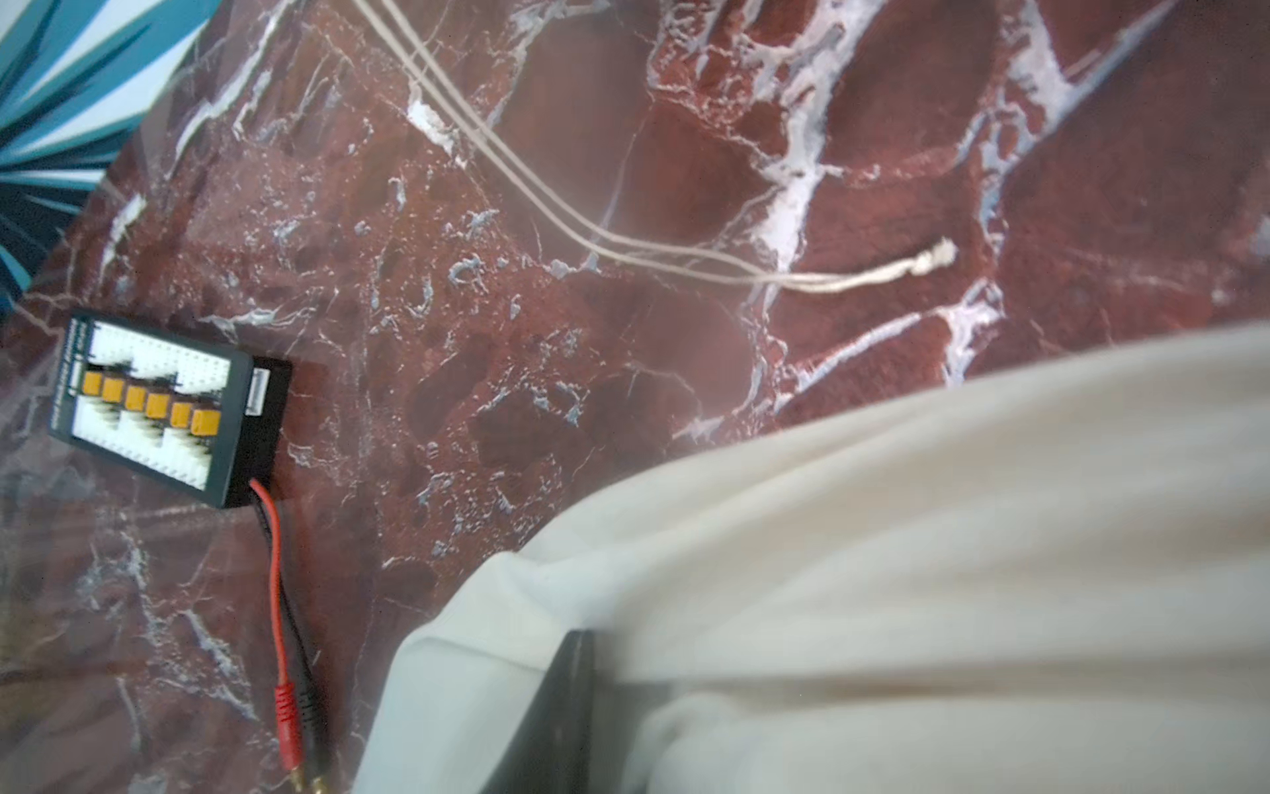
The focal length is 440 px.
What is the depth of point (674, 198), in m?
0.170
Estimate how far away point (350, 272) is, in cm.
21.1
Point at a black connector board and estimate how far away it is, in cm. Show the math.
Pixel: (169, 403)
Edges: (149, 475), (184, 338)
Size in the image = sqrt((184 - 149)**2 + (475 - 338)**2) = 141 px
Real size ~ 6.6 cm
Distance from the camera = focal length * real size / size in the image = 440 * 6.6 / 141 = 20.6 cm
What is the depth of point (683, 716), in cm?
12.2
